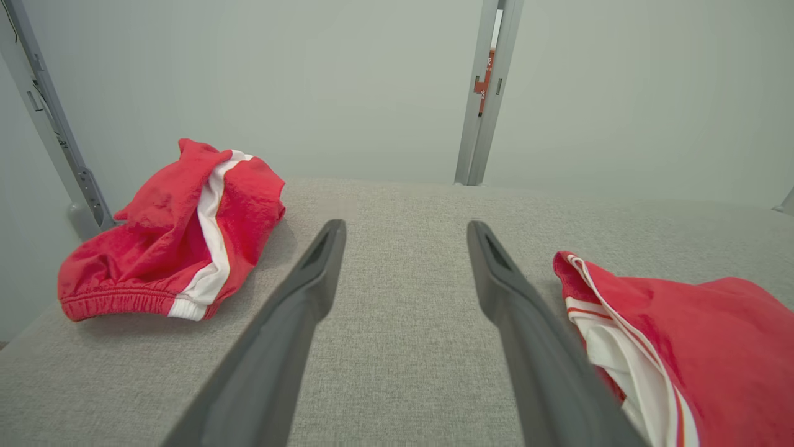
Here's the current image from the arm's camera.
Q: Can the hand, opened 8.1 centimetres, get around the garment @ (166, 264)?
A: no
